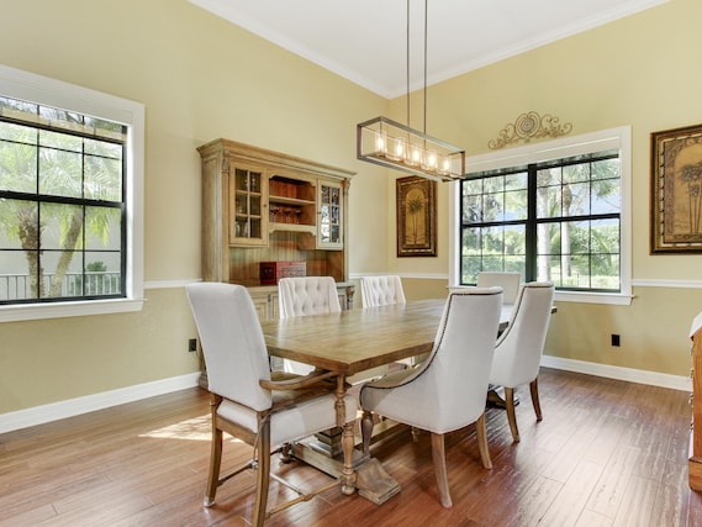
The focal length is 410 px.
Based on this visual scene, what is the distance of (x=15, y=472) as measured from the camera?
2.25 m

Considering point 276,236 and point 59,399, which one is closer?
point 59,399

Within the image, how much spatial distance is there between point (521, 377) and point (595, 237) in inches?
92.1

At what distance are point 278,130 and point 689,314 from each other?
14.3ft

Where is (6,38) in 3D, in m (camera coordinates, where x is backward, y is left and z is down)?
(-2.79, 2.30, -1.50)

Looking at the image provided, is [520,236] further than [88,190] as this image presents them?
Yes

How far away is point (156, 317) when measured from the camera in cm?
357

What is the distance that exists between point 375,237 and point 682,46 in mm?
3734

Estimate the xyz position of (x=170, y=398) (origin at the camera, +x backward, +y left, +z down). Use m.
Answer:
(-3.46, 1.50, 1.12)

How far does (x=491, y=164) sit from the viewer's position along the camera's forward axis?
480 centimetres

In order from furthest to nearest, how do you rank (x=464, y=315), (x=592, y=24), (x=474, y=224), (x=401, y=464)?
(x=474, y=224) > (x=592, y=24) > (x=401, y=464) > (x=464, y=315)

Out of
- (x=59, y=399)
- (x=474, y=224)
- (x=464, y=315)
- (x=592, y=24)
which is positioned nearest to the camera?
(x=464, y=315)

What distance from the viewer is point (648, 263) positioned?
3771 millimetres

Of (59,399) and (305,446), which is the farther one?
(59,399)

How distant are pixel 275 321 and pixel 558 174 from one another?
3.51 meters

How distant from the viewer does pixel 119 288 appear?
3410 millimetres

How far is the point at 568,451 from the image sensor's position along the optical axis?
2.43 meters

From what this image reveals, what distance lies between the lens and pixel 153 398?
3.45m

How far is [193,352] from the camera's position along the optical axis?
150 inches

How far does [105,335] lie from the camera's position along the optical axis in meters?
3.25

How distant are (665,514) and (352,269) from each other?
13.0 feet

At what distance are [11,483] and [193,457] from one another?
2.83 ft

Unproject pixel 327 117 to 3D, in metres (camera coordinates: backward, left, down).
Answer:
(-5.12, 0.29, -1.81)
